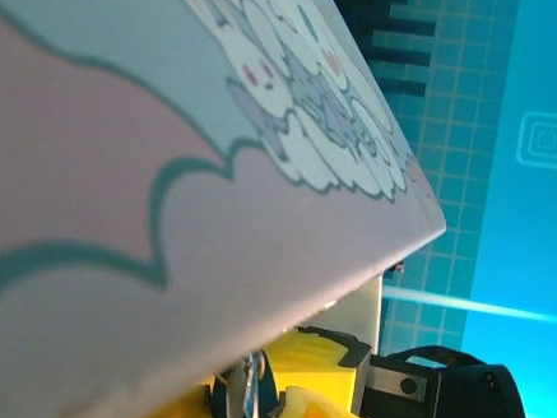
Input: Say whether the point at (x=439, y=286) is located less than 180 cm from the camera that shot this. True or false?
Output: true
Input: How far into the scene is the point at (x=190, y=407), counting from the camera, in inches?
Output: 3 in
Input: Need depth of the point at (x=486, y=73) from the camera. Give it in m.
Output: 0.73 m
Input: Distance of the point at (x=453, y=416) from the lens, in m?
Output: 0.24 m
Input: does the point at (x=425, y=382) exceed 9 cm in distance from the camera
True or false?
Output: true
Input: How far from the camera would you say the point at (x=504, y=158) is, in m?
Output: 0.72 m
